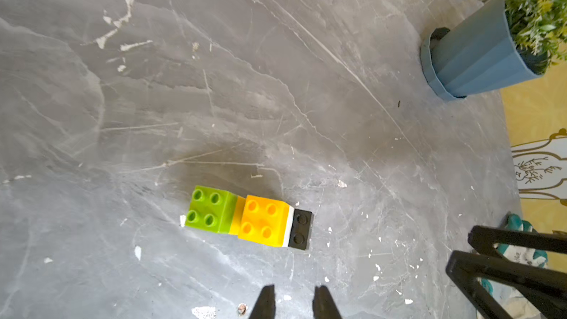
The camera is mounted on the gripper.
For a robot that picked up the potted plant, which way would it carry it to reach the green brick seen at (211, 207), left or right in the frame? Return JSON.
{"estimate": "left"}
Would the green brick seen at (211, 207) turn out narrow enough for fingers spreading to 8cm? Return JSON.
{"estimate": true}
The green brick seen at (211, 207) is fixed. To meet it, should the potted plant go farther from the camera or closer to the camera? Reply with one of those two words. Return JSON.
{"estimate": "closer"}
